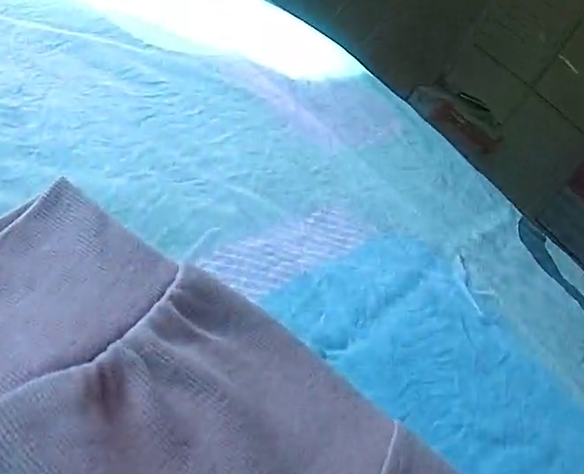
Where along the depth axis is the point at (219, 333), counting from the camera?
I'd say 0.197 m.
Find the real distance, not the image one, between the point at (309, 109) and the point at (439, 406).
Straight line: 0.201 m.
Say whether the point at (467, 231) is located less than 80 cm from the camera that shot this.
Yes.
